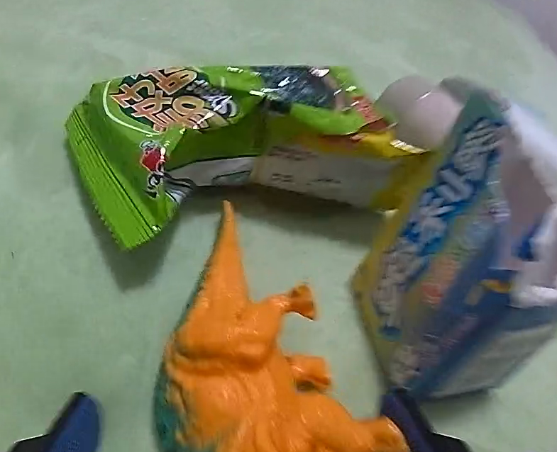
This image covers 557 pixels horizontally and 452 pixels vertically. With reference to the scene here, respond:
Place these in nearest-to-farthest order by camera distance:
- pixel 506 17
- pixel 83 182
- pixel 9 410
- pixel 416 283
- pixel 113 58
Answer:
1. pixel 9 410
2. pixel 416 283
3. pixel 83 182
4. pixel 113 58
5. pixel 506 17

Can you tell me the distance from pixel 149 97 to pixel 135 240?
52mm

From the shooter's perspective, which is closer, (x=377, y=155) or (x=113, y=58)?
(x=377, y=155)

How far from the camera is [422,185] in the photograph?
0.424 feet

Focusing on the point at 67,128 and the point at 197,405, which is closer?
the point at 197,405

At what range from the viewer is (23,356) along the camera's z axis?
0.331 feet

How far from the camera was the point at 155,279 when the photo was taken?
0.133 meters

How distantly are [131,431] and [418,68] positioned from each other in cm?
36.4

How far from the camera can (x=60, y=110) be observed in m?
0.180

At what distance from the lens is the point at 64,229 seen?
135 mm

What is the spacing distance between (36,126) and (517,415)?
0.230 meters

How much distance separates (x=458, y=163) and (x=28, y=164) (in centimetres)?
15.2

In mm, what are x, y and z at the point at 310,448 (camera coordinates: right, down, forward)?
(8, 49, 87)

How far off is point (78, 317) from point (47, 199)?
0.171 feet

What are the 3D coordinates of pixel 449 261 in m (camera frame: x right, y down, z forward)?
(0.048, 0.009, 0.115)

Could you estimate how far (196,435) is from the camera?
88mm

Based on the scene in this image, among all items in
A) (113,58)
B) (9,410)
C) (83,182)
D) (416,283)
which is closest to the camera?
(9,410)

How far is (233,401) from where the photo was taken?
0.300 ft

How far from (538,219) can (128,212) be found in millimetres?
114

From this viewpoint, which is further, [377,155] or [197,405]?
[377,155]

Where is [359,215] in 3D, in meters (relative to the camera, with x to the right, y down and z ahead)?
(0.034, -0.005, 0.185)

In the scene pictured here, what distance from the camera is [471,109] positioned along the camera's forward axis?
0.115 metres

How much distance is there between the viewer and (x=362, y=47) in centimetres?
34.9
